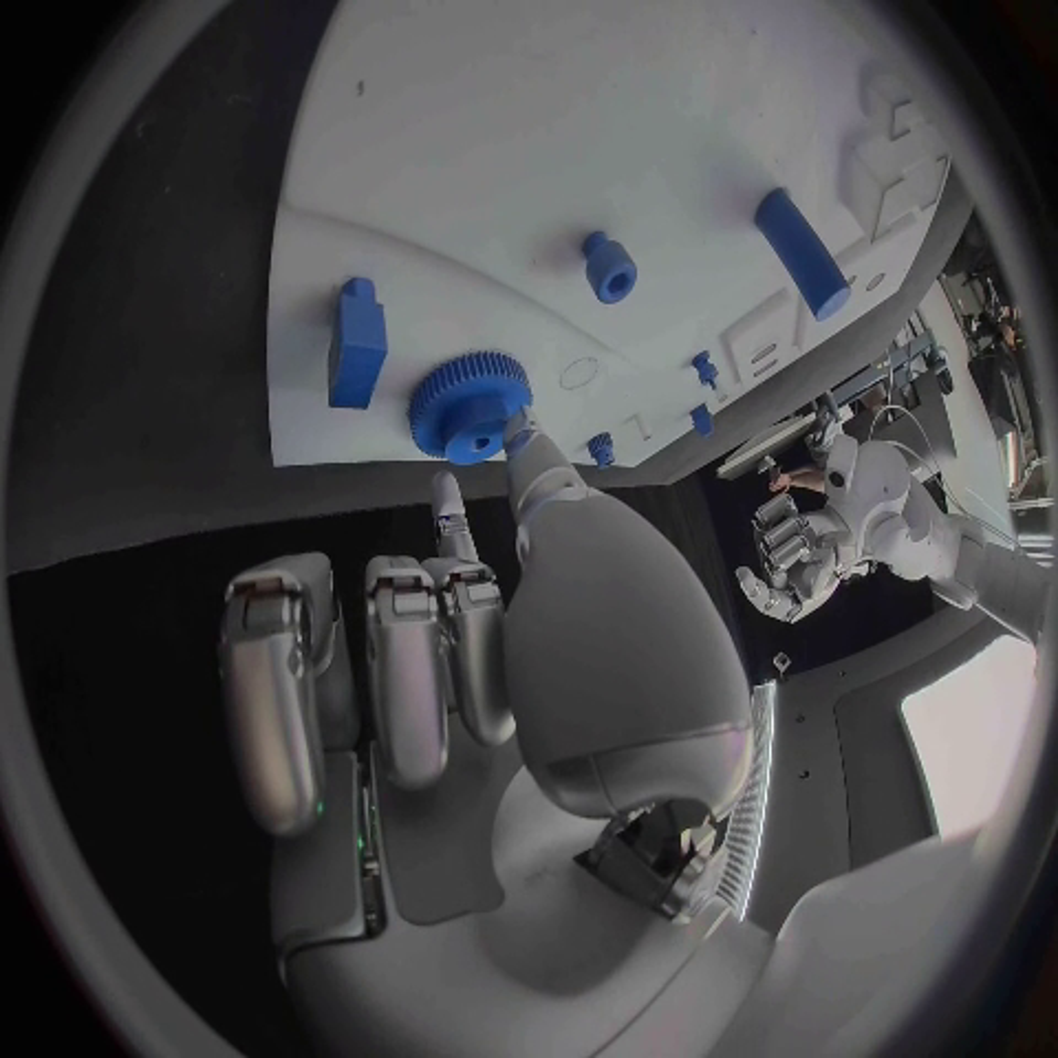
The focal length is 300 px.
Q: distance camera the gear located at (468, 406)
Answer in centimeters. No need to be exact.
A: Its depth is about 12 cm.
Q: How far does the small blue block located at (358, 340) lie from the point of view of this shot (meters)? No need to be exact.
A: It's about 0.06 m away.
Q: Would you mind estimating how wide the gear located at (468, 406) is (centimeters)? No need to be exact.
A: Roughly 5 cm.
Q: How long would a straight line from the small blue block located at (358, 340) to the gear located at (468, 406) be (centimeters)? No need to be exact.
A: Estimated: 6 cm.
